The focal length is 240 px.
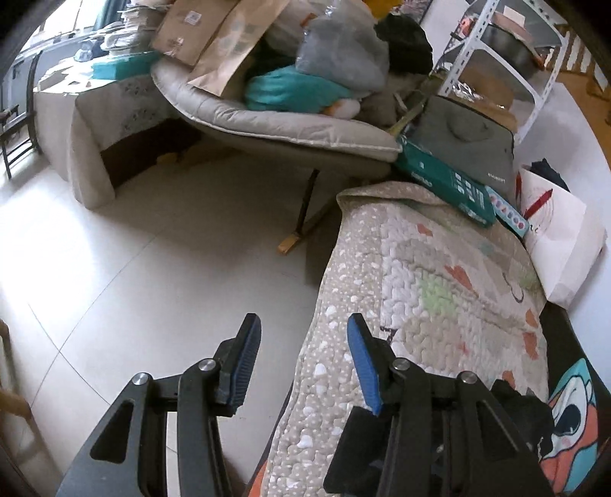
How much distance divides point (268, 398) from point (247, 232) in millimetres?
527

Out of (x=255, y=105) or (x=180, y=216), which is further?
(x=180, y=216)

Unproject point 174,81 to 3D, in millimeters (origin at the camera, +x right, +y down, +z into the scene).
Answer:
(-363, -493, 441)

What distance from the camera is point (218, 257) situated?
2.229 feet

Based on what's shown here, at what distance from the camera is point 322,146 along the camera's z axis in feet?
1.432

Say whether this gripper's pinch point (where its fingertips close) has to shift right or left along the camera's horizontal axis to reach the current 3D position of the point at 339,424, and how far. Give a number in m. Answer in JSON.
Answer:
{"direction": "right", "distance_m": 0.038}

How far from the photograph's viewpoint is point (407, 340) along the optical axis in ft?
0.916

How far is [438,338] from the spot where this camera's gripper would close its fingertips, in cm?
26.7

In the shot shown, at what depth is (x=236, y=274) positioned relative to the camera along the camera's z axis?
665mm

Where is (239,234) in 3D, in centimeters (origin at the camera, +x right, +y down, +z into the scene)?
(-21.8, -7.7, 76.2)

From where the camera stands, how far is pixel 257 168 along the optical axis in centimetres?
105.3

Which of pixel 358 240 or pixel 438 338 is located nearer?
pixel 438 338

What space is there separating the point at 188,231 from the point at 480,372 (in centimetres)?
84.7

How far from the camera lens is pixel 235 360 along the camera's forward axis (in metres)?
0.079

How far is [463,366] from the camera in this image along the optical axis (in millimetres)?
272

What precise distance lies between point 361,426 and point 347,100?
68.0 centimetres

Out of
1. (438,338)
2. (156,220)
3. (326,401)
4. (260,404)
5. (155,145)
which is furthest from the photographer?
(155,145)

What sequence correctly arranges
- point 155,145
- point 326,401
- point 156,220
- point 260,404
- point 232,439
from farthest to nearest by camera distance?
point 155,145
point 156,220
point 260,404
point 232,439
point 326,401

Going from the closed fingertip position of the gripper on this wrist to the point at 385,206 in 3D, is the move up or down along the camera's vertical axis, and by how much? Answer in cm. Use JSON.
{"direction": "up", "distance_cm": 14.6}

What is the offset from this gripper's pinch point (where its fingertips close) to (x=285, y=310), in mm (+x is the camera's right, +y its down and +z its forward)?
(-52, 113, 515)

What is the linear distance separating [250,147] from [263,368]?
520mm

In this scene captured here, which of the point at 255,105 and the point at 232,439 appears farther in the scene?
the point at 255,105

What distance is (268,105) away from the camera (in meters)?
0.449

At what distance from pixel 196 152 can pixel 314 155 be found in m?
0.746

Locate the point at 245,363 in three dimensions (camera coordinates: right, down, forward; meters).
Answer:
(-0.023, 0.042, 0.085)

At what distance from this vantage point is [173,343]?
0.479m

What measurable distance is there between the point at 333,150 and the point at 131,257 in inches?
24.80
